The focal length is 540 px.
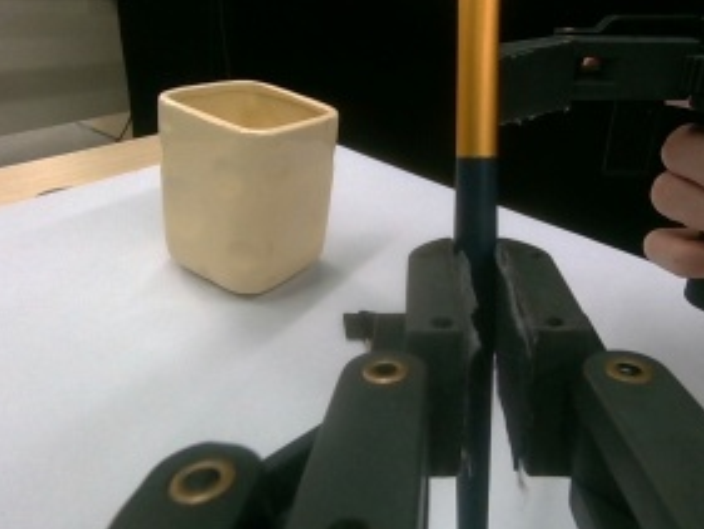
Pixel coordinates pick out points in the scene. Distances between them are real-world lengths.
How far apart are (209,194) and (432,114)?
689 mm

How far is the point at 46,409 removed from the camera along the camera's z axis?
261mm

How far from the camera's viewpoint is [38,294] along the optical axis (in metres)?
0.328

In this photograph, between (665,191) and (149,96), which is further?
(149,96)

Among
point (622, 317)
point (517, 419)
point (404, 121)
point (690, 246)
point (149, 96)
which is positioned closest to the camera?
point (517, 419)

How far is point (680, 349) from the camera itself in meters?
0.356

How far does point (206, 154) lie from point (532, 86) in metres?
0.188

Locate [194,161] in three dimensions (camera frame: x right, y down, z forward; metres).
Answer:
(-0.085, -0.056, 0.308)

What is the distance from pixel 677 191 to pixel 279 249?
221 mm

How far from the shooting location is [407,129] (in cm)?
97.3

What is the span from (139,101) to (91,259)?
3.607 ft

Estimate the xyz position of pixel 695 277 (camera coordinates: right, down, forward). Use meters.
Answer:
(0.133, 0.005, 0.195)

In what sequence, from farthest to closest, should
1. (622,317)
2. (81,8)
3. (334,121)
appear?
(81,8), (622,317), (334,121)

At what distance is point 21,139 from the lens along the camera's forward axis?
4.883 feet

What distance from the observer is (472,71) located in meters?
0.081

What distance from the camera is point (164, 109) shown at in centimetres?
30.7

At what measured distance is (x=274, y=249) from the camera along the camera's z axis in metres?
0.333

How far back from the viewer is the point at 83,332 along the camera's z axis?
0.306 m

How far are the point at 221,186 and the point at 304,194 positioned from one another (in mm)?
48

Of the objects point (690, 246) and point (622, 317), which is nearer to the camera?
point (690, 246)

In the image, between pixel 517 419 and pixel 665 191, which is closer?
pixel 517 419

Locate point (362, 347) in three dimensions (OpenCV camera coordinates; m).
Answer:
(0.007, 0.048, 0.321)

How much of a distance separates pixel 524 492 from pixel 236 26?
1171mm
